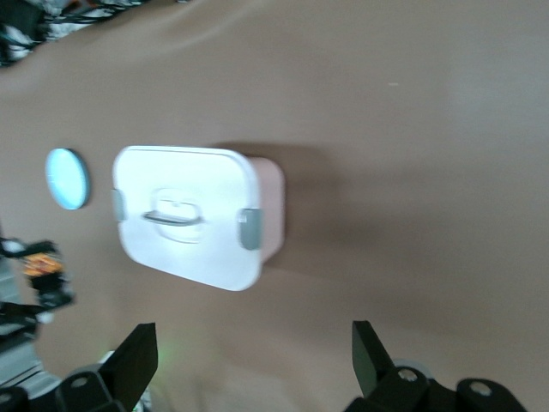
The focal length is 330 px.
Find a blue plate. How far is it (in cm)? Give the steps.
Location: (68, 179)
Edges: (62, 147), (73, 209)
Span in the image = √((73 − 62)² + (209 − 147)²) = 63 px
Actual span ≈ 18.9 cm
Depth = focal length × actual span / span in the image = 330 × 18.9 / 63 = 99.0 cm
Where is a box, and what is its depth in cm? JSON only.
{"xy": [190, 215], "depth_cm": 57.4}
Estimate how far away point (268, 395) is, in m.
0.784
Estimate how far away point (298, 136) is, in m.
0.612
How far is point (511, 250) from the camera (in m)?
0.480
